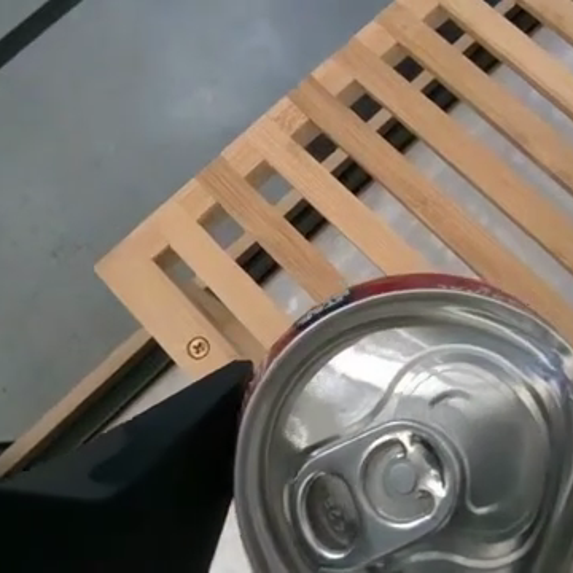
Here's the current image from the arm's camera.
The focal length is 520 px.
How far apart are the fingertips and the can at <420, 454>? Tell me briefly.
It's 0.034m.
